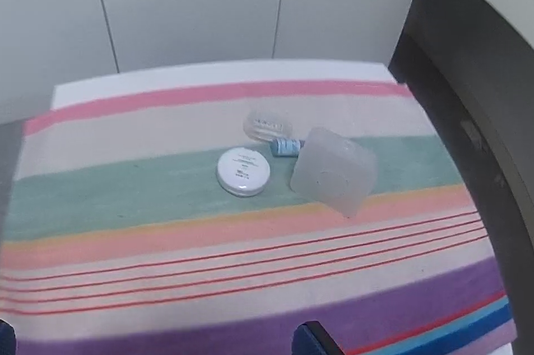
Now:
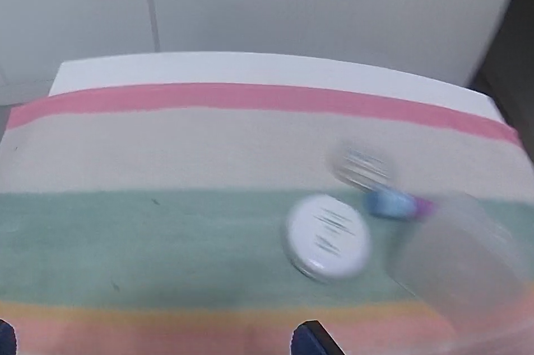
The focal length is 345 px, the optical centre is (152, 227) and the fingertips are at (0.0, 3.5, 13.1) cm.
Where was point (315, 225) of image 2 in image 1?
[235, 164]
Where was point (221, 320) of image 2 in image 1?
[186, 224]
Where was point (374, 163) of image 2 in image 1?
[273, 124]
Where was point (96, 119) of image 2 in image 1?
[89, 122]
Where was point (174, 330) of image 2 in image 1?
[159, 234]
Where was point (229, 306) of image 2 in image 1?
[190, 217]
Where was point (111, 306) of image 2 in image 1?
[118, 227]
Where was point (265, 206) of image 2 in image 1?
[205, 159]
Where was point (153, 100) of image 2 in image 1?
[125, 107]
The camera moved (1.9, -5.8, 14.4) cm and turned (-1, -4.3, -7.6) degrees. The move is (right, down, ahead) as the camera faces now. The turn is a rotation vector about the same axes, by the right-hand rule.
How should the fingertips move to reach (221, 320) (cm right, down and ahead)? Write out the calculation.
Match in image 1: (186, 224)
Lens distortion: small
Corrected for the turn = (186, 224) rotated by (1, 4.3, 7.6) degrees = (213, 224)
Shift in y = 224 - 320 = -96 px
Pixels from centre = 224 - 227 = -3 px
Depth = (focal length * move down - pixels from centre * move ahead) / shift = (345 * (-5.8) - (-3) * 14.4) / (-96) = (-2001 - (-43.2)) / (-96) = -1957.8 / (-96) = 20.4 cm
Right of the camera ~ 4.2 cm
Down from the camera ~ 5.7 cm
From the fingertips = (right, down, depth) - fingertips = (4.2, 5.7, 20.4) - (0.0, 3.5, 13.1) = (4.2, 2.2, 7.3) cm
Would the fingertips close on that exact spot? no
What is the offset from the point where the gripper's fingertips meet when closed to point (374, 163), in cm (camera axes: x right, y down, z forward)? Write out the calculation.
Match in image 1: (273, 124)
Lens distortion: too large to triangulate
Depth ~ 22.1 cm
Right of the camera ~ 17.0 cm
Down from the camera ~ -4.9 cm
From the fingertips = (right, down, depth) - fingertips = (17.0, -4.9, 22.1) - (0.0, 3.5, 13.1) = (17.0, -8.4, 9.0) cm
Would the fingertips close on that exact spot? no
